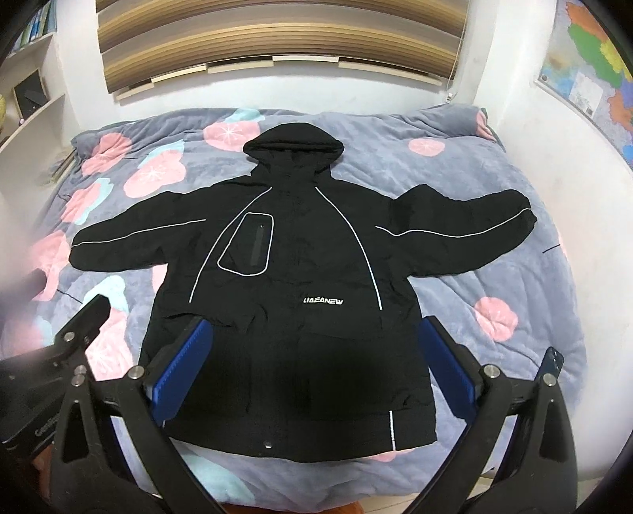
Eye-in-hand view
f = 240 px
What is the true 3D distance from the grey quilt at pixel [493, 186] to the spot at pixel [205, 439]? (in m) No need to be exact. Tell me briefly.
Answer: Approximately 0.87 m.
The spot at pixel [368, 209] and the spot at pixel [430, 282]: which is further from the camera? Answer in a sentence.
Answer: The more distant is the spot at pixel [368, 209].
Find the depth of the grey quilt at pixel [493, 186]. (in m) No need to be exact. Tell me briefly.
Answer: Roughly 0.52 m from the viewpoint.
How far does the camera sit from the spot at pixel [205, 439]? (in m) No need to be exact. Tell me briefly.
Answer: Around 0.27 m.
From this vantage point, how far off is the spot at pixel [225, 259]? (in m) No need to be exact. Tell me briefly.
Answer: Estimated at 0.48 m.
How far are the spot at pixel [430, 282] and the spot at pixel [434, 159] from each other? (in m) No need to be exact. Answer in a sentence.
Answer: It's about 0.43 m.
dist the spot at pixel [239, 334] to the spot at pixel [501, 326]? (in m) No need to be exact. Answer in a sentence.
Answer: I get 0.55 m.
